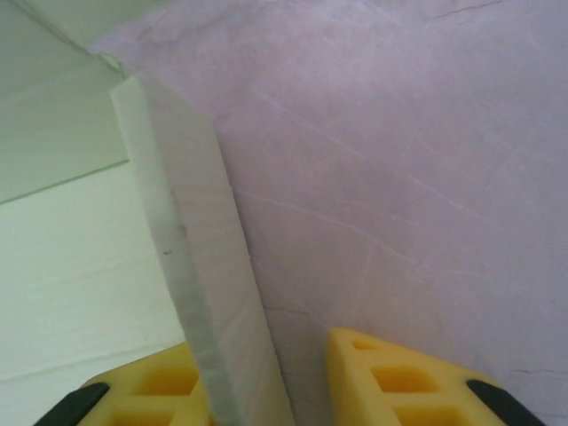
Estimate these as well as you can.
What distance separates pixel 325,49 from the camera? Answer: 0.092 m
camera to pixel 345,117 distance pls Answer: 0.091 m
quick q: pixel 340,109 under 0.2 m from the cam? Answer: yep
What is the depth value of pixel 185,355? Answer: 0.074 m
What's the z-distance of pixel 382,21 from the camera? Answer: 0.089 m
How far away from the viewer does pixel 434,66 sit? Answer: 0.087 m
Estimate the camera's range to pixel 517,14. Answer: 0.083 m
